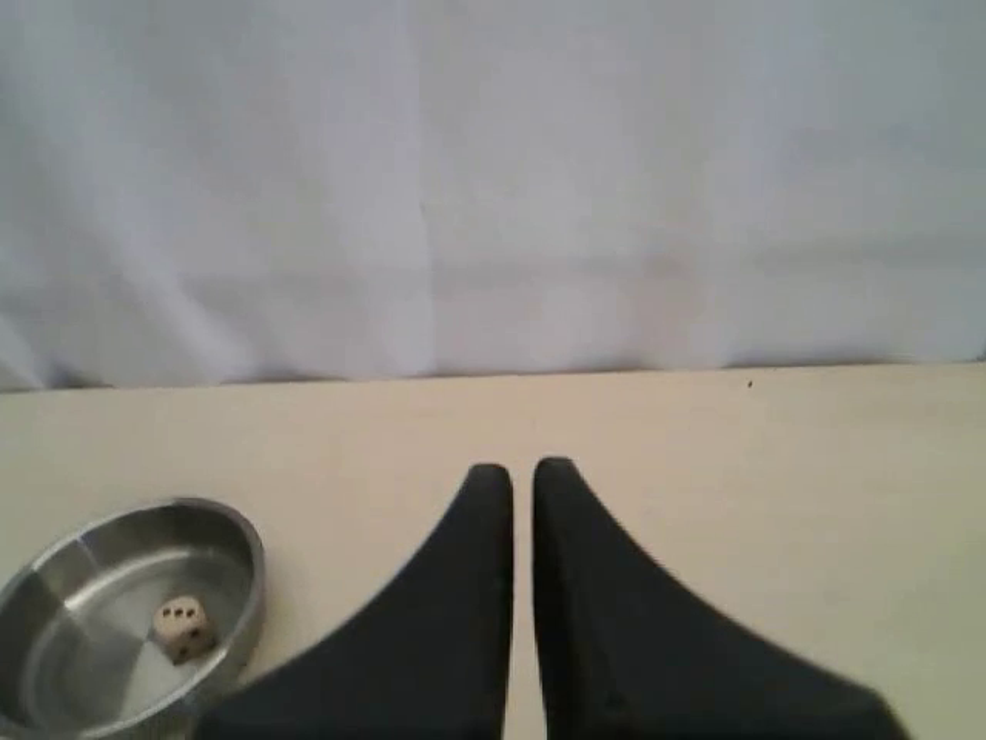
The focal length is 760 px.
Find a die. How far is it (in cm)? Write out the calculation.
Position in the image: (181, 625)
Edge pixels: (163, 606), (199, 654)
Span in pixels = √((199 - 163)² + (654 - 606)²) = 60 px
Real span ≈ 3.9 cm
Depth = focal length · real span / span in pixels = 760 · 3.9 / 60 = 49.4 cm
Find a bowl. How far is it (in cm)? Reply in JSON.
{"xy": [233, 534], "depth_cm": 53.7}
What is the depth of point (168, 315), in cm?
69.2
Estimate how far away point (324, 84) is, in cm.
54.5
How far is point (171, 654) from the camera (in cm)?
48.4
